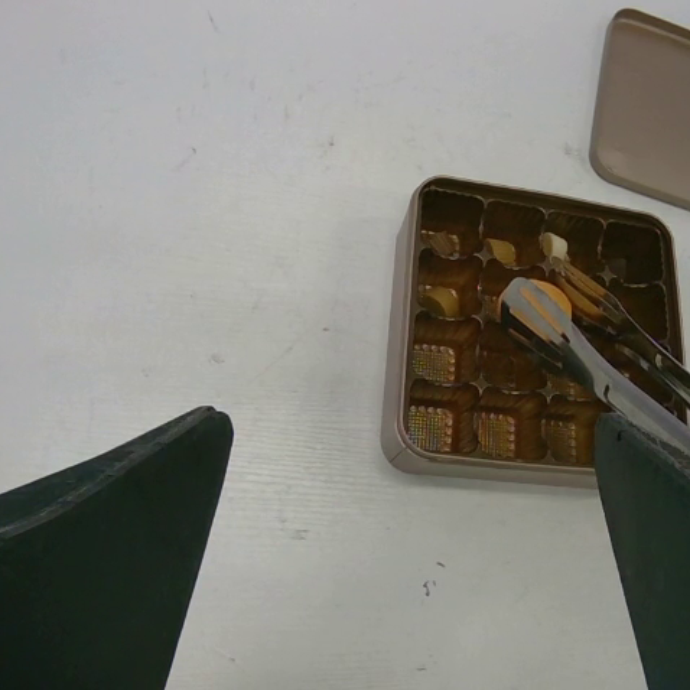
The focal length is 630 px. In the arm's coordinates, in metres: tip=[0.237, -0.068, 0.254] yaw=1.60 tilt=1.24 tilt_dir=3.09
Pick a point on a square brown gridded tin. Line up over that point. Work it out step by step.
Square brown gridded tin: at (402, 360)
Where the gripper would land: (328, 517)
Error right in the picture ≈ 0.034 m
Error up in the picture ≈ 0.088 m
Picture right, in the arm's axes = (cos(yaw), sin(yaw)) = (cos(1.60), sin(1.60)) = (-0.029, 1.000)
Picture up, in the arm's axes = (-sin(yaw), cos(yaw)) = (-1.000, -0.029)
Move = error right × picture right + error up × picture up = 0.034 × (-0.029, 1.000) + 0.088 × (-1.000, -0.029) = (-0.089, 0.031) m
Goal = tip + move = (0.237, -0.068) + (-0.089, 0.031) = (0.148, -0.037) m
Length of the move = √((-0.089)² + 0.031²) = 0.094 m
Already lined up (within 0.02 m)? 0.094 ≥ 0.02, so no
